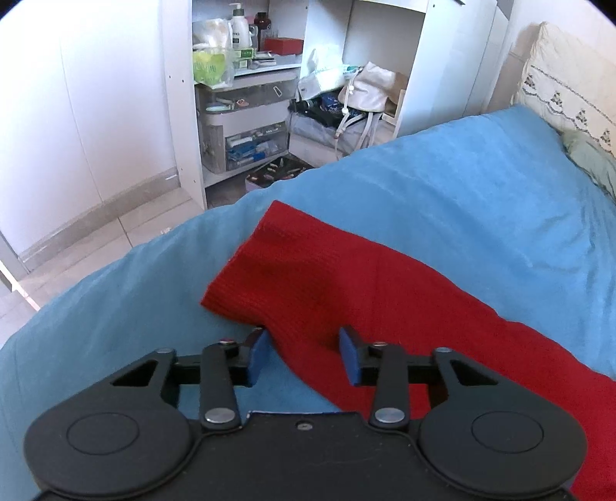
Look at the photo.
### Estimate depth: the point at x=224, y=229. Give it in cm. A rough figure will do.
The depth is 21 centimeters.

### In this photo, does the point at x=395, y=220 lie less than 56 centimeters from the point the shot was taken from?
Yes.

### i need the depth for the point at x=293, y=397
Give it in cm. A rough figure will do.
Estimated at 14 centimeters.

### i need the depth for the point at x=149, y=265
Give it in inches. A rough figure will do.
The camera is 7 inches from the point at x=149, y=265.

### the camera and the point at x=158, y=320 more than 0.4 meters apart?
No.

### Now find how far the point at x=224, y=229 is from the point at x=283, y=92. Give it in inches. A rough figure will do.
roughly 26 inches

